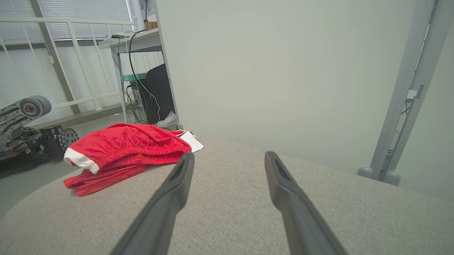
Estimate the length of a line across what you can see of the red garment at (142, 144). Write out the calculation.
True span: about 25.5 cm
Endpoints: (80, 167), (179, 131)
Apparent span = sqrt((179 - 80)^2 + (167 - 131)^2) = 105 px
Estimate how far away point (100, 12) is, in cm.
233.0
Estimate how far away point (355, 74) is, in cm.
49.1
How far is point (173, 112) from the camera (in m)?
1.85
